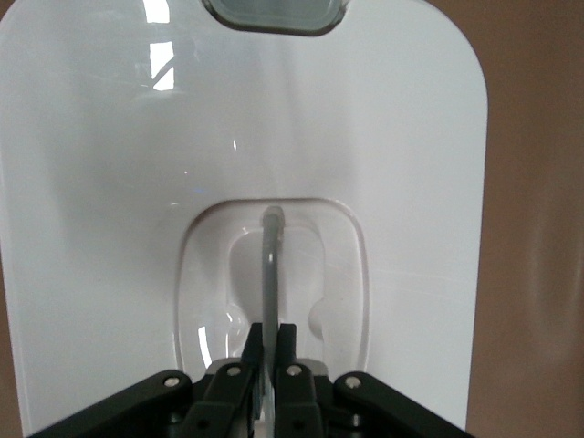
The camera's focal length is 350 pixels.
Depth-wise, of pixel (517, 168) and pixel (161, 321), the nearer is pixel (161, 321).
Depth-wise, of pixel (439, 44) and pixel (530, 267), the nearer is pixel (439, 44).
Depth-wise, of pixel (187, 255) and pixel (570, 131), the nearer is pixel (187, 255).
